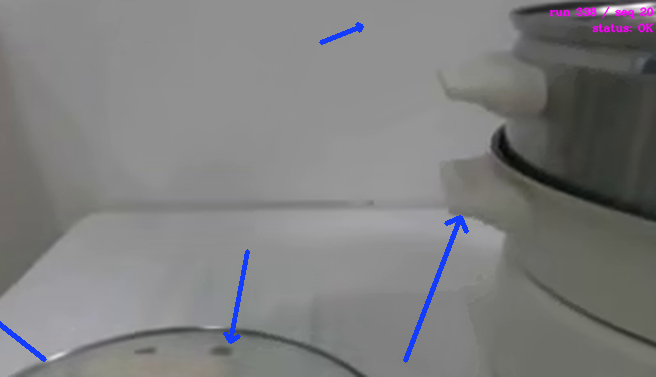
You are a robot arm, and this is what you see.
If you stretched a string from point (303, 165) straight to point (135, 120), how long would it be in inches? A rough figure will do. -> 8 in
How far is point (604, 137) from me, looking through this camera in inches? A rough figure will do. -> 11 in
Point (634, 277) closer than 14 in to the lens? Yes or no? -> yes
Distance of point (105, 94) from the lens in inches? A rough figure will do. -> 26 in
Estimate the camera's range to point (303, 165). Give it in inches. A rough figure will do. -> 27 in
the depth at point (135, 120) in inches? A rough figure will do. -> 27 in
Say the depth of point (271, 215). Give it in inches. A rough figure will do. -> 27 in
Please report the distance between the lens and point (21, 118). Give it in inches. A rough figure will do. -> 26 in
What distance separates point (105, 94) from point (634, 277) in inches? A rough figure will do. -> 22 in
